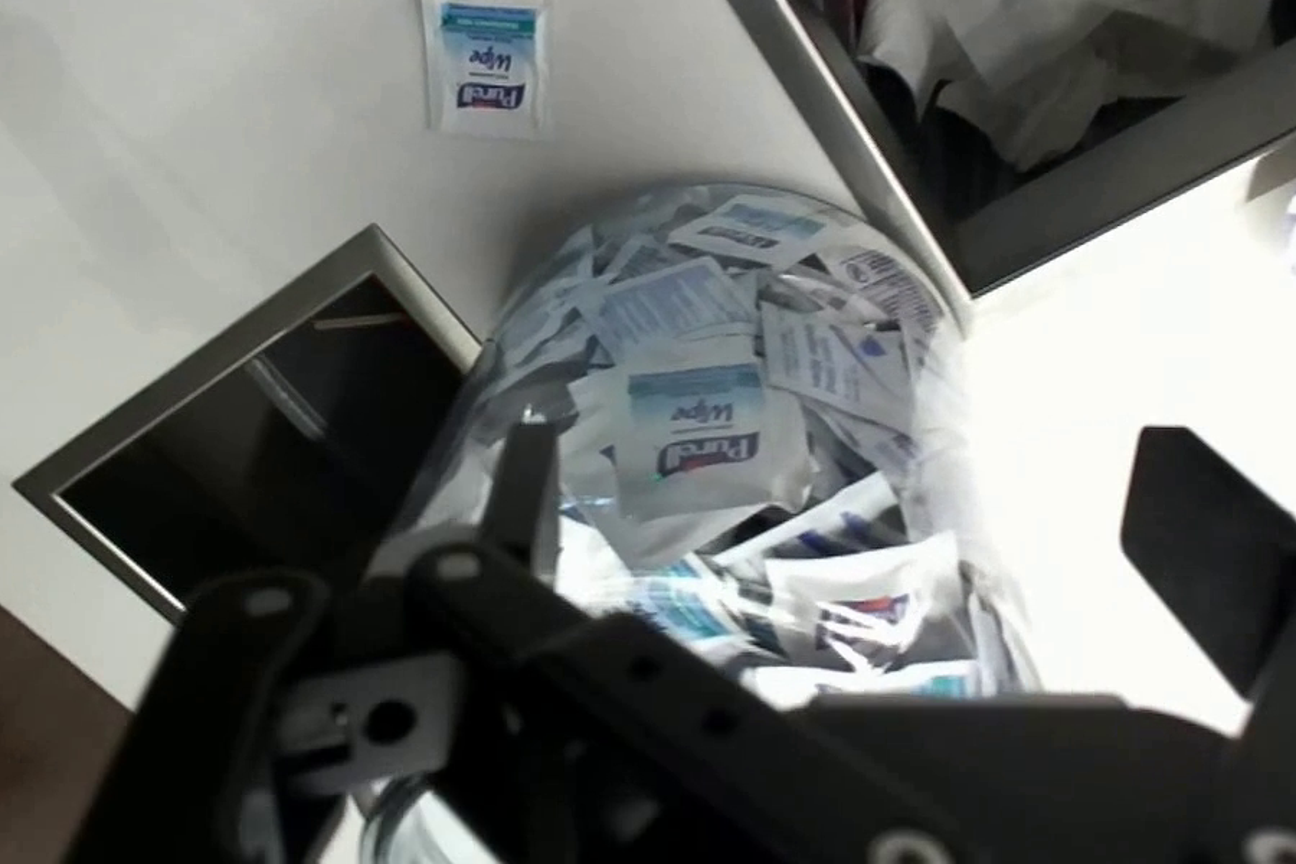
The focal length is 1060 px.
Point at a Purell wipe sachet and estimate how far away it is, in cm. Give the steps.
Pixel: (483, 26)
Edge pixels: (426, 63), (547, 63)
Size in the image = 547 - 426 = 121 px
Real size ≈ 4.9 cm
Distance from the camera = focal length × real size / size in the image = 1060 × 4.9 / 121 = 42.9 cm
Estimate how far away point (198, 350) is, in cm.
51.6
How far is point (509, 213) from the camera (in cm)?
45.6
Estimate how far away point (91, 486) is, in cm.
57.5
